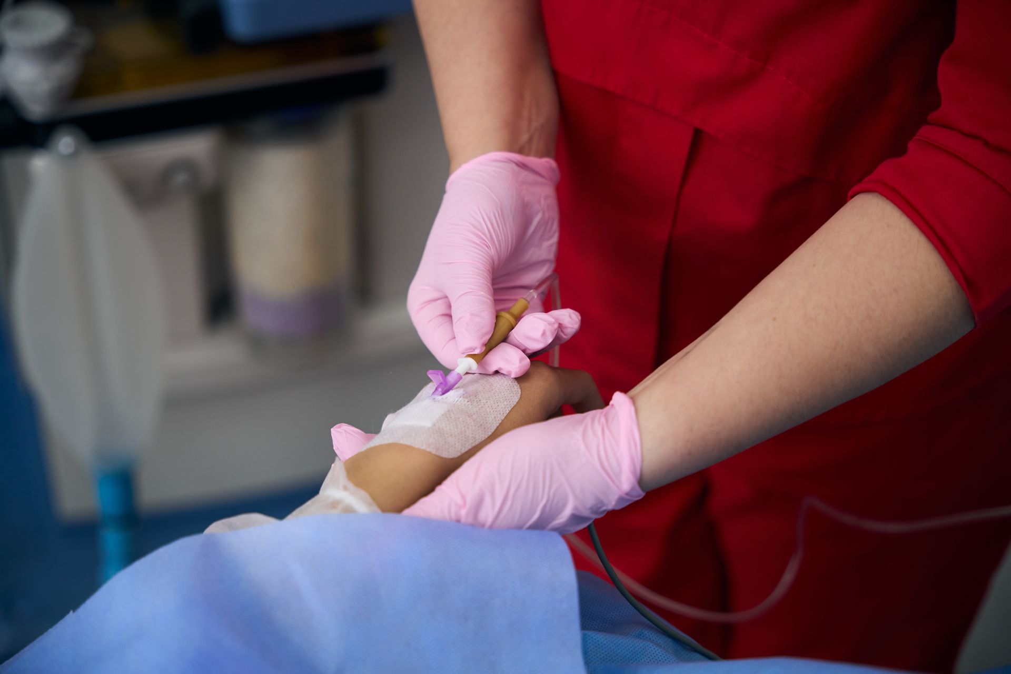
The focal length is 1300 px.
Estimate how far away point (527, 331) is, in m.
0.775
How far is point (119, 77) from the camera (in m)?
1.179
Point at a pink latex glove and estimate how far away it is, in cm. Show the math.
Location: (546, 474)
Edges: (404, 512), (639, 446)
Span in the image = √((639 - 404)² + (512 - 446)²) = 244 px
Physical span ≈ 13.5 cm
Depth = focal length · physical span / span in the image = 1300 · 13.5 / 244 = 71.9 cm
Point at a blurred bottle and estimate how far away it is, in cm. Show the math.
Location: (292, 227)
Edges: (292, 112), (292, 355)
Span in the image = 355 - 112 = 243 px
Physical span ≈ 24.9 cm
Depth = focal length · physical span / span in the image = 1300 · 24.9 / 243 = 133.2 cm
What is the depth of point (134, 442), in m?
1.276
